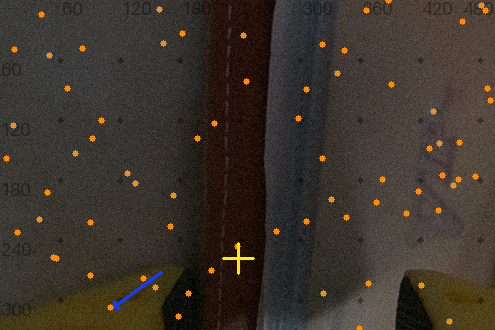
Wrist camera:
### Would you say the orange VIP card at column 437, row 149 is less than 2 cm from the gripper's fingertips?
No

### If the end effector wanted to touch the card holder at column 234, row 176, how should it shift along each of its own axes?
1.1 cm left, 2.0 cm up, 0.6 cm forward

